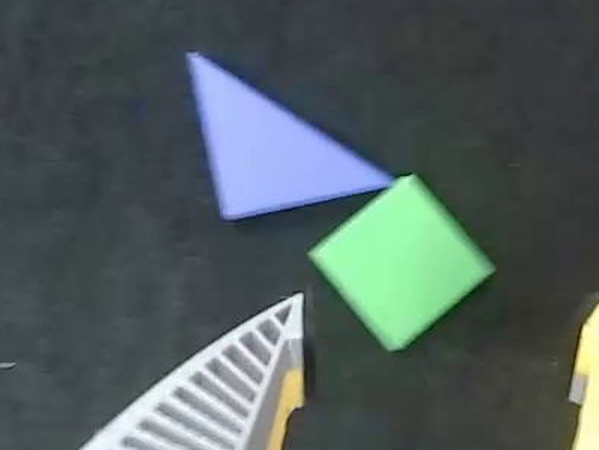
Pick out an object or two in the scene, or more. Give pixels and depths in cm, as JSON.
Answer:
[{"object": "green square", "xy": [404, 261], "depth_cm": 18.9}, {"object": "blue triangle", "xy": [273, 151], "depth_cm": 19.3}]

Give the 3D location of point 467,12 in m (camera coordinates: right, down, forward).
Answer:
(0.048, -0.061, 0.192)

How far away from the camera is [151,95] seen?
195 millimetres

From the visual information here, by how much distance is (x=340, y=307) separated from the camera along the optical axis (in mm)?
192

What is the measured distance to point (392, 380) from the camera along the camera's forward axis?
191 millimetres

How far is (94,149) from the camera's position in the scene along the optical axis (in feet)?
0.641

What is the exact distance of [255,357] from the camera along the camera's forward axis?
11.0cm

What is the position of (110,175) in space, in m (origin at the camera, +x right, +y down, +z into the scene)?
(-0.052, -0.014, 0.195)

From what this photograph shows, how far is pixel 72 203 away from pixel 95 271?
2.0cm

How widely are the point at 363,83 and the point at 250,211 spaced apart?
48 mm

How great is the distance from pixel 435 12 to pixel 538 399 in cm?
11.3

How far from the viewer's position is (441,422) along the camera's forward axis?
0.624 ft

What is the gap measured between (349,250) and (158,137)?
0.204ft

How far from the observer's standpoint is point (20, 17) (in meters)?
0.197

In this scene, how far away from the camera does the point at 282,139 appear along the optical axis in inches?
7.60
